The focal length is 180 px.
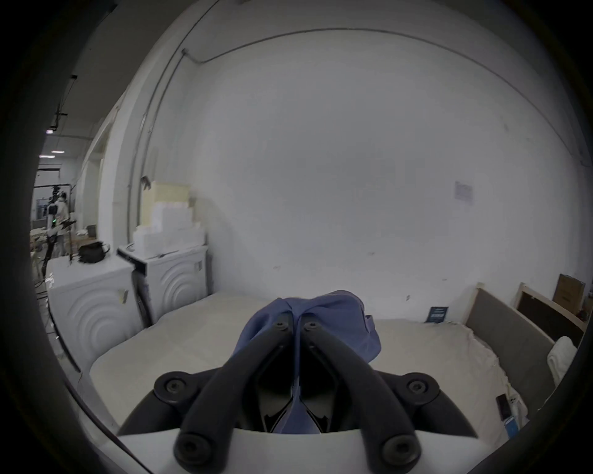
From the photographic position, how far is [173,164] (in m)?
1.504

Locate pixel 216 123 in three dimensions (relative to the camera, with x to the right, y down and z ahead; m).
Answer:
(-0.747, -1.059, 1.295)

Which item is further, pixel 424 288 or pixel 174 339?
pixel 424 288

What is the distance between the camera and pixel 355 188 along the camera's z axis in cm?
104.7

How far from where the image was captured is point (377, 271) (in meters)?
1.063

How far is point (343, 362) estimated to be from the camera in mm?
59

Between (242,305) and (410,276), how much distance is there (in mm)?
1156

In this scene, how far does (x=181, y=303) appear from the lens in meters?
1.023

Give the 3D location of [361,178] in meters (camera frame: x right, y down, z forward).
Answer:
(0.410, -0.377, 1.027)

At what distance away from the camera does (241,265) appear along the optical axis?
1.343 metres

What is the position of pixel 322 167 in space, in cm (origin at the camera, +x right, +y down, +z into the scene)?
(16.8, -46.5, 108.7)

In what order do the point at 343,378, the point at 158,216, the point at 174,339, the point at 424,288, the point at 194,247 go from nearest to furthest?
the point at 343,378, the point at 174,339, the point at 158,216, the point at 424,288, the point at 194,247

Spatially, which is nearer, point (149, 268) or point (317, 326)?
point (317, 326)

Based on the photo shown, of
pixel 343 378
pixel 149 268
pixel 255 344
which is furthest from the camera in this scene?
pixel 149 268

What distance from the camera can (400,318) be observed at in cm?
103.8

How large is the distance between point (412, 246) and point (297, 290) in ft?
2.792

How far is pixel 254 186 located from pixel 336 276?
0.870m

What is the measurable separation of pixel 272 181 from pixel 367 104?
0.904m

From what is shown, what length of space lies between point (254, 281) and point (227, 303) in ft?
0.962

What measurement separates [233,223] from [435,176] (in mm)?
1520

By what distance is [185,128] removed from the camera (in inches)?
56.14

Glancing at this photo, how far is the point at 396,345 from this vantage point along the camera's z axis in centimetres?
76.1

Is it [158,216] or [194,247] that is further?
[194,247]
